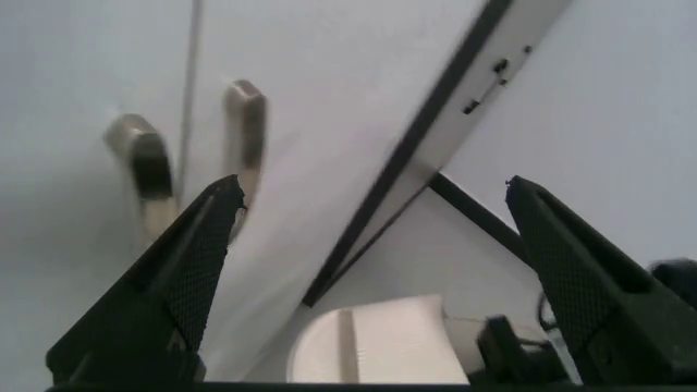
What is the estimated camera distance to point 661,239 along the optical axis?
3.621 ft

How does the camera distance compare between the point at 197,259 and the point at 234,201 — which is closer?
the point at 197,259

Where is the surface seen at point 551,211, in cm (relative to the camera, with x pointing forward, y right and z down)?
(10.2, 6.0, 0.3)

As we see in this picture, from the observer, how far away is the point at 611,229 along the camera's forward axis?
3.822ft

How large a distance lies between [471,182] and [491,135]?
0.678ft

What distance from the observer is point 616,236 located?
1159mm

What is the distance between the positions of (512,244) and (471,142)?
1.495ft

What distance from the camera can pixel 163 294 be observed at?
77 millimetres

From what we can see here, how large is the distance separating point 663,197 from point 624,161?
0.157m

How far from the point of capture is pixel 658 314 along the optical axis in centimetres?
7.1

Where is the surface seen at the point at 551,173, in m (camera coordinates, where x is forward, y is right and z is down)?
(1.192, 0.702, -0.090)

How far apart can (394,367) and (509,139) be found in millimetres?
1150

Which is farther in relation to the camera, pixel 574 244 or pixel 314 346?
pixel 314 346

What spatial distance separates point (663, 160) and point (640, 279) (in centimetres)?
127.1

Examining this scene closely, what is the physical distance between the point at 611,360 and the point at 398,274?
1.100 meters

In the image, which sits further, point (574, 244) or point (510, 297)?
point (510, 297)

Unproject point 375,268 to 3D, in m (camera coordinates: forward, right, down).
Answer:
(1.127, 0.096, 0.216)

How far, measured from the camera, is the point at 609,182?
1107mm

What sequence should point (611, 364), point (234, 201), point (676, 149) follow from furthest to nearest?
point (676, 149) > point (234, 201) > point (611, 364)

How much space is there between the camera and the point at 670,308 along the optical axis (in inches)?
2.83

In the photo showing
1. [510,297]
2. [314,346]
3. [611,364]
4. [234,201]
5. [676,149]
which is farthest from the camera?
[510,297]

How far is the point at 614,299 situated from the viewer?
7.4cm

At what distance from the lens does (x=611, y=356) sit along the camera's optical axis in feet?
0.248
